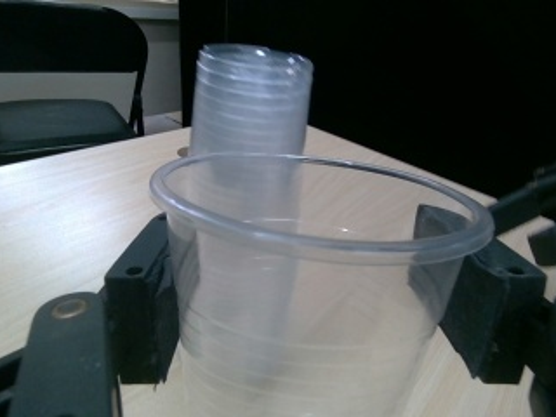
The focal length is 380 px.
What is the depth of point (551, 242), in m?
0.216
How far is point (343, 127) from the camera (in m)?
1.091
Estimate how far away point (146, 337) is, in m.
0.072
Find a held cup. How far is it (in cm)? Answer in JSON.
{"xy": [303, 311], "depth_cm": 6.2}
